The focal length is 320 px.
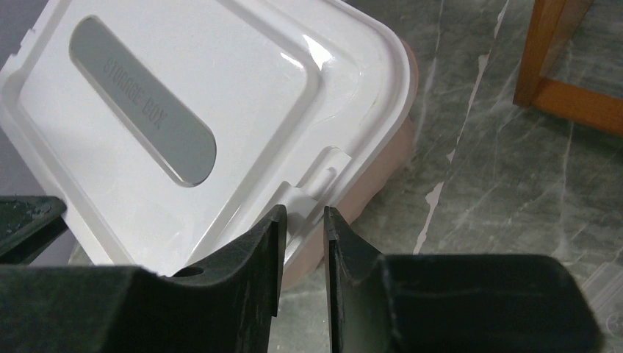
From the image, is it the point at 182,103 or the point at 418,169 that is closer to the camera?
the point at 182,103

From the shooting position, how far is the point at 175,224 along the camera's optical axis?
0.184 m

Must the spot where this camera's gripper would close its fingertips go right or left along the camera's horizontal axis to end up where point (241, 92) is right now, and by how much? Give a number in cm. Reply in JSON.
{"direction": "left", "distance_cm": 3.5}

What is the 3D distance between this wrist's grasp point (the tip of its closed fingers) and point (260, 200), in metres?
0.027

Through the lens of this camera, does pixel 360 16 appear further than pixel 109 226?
No

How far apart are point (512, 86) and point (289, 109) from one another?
198 millimetres

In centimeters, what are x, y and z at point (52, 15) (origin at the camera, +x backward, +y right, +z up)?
(-24.1, -20.2, 12.1)

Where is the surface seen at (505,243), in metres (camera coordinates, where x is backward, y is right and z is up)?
(-0.240, 0.143, -0.052)

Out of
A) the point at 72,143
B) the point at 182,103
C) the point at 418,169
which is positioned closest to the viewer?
the point at 182,103

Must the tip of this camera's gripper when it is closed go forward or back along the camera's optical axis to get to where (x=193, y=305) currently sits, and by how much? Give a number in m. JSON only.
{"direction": "back", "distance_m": 0.105}

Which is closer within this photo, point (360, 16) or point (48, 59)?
point (360, 16)

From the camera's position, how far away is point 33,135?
0.788ft

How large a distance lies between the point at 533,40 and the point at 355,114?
0.096m

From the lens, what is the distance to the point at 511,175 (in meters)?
0.244

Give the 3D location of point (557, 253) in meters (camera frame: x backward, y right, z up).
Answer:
(-0.224, 0.171, -0.056)

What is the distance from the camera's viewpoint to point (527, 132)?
0.798 feet

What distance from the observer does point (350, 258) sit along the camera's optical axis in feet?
0.281

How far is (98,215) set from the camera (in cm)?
21.1

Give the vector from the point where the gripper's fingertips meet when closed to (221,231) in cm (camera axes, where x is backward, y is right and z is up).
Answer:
(-2.3, -4.6, -1.2)

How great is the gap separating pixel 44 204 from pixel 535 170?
0.348 meters

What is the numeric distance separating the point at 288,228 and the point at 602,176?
0.733ft

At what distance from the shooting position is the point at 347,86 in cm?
14.6

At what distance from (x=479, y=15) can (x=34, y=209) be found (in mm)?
368

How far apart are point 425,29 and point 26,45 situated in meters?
0.335

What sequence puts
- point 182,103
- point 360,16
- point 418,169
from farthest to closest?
point 418,169 > point 182,103 > point 360,16

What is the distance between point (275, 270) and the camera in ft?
0.397

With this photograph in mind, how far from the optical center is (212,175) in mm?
176
